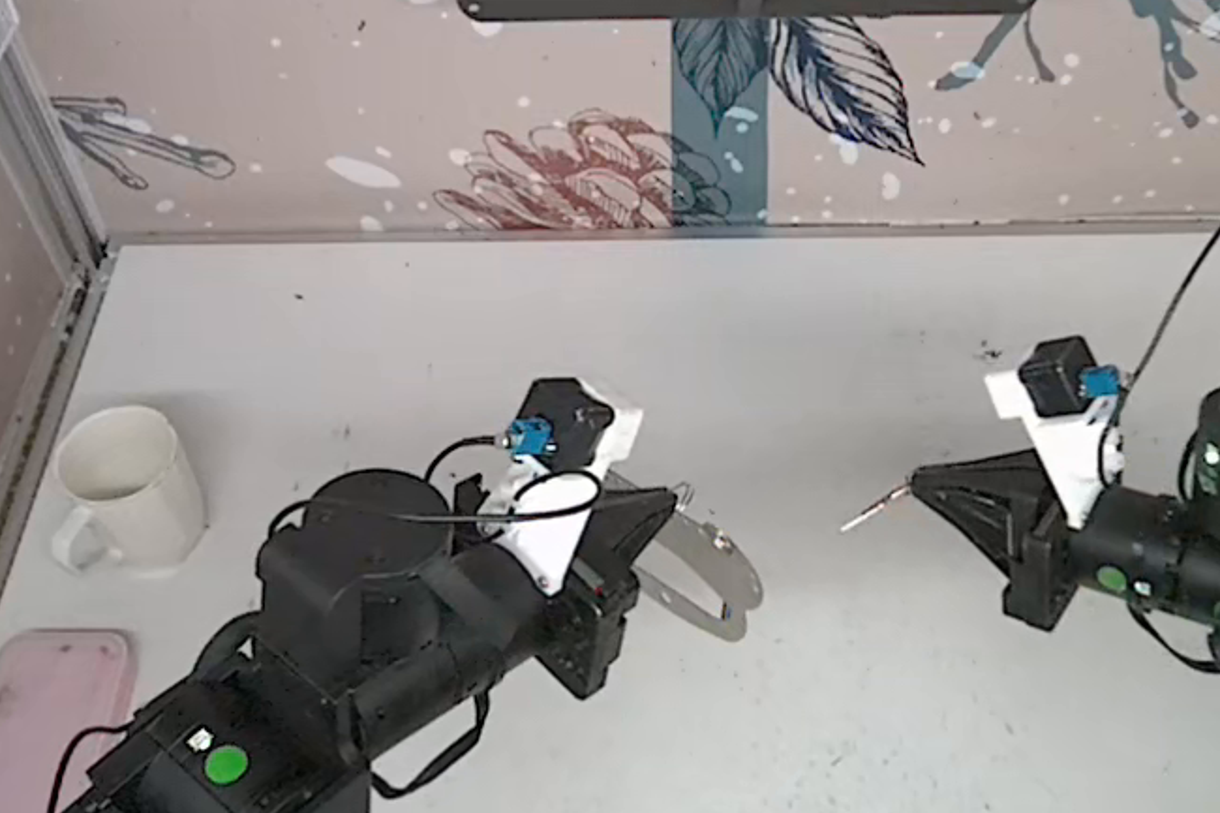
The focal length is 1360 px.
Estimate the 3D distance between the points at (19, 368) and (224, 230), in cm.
21.9
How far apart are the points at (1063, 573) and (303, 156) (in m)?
0.814
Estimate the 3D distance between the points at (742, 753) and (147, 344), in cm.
63.5
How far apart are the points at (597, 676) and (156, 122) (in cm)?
80.6
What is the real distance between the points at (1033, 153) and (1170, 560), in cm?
64.4
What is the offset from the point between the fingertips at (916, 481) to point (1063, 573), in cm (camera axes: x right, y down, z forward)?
6.3, 4.1, -7.2
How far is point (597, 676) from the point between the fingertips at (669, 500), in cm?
10.6
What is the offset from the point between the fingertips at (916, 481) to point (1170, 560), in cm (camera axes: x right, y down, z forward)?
10.6, 2.9, -10.5
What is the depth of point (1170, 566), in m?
0.684
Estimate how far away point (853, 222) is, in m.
1.286
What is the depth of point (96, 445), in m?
0.984
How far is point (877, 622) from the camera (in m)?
0.991
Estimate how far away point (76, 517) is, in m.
0.951
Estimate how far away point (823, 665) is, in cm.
96.9
